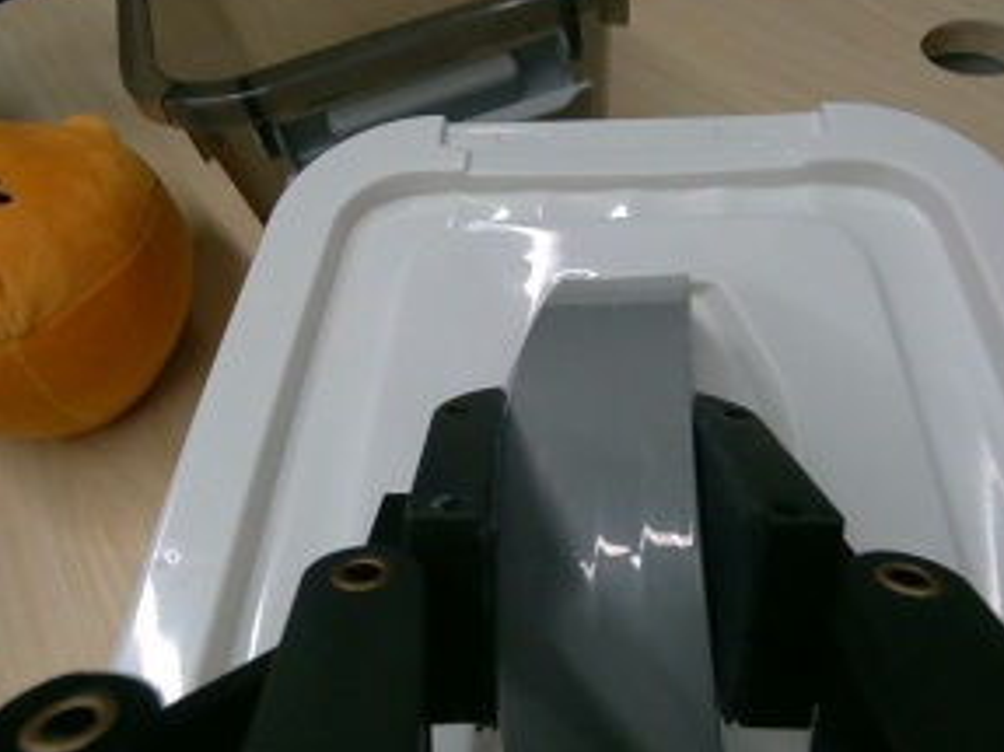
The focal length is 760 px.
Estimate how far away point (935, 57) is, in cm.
39.3
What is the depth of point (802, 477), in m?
0.077
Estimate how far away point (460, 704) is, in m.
0.077
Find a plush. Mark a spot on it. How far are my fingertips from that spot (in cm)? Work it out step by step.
Where the fingertips would meet: pixel (574, 439), depth ≈ 11.2 cm
Plush: pixel (1, 299), depth ≈ 24.2 cm
Forward = object depth − fingertip depth = 24.2 − 11.2 = 13.0 cm
Right of the fingertips ≈ -17.3 cm
Down from the fingertips ≈ -3.7 cm
Total distance = √(forward² + right² + down²) = √(13.0² + (-17.3)² + (-3.7)²) = 22.0 cm
